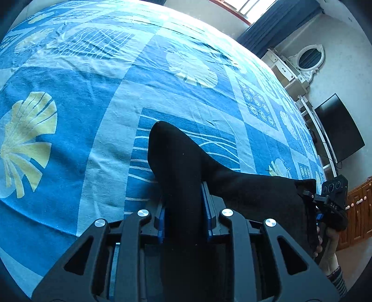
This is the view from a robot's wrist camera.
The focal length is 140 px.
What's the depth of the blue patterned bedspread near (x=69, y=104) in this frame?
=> About 11.6 centimeters.
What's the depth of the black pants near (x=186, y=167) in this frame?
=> About 10.6 centimeters.
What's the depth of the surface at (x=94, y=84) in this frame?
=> About 14.2 centimeters.
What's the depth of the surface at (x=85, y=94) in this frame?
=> About 13.0 centimeters.
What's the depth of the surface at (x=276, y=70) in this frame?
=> About 187.4 centimeters.
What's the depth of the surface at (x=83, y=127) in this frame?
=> About 11.6 centimeters.
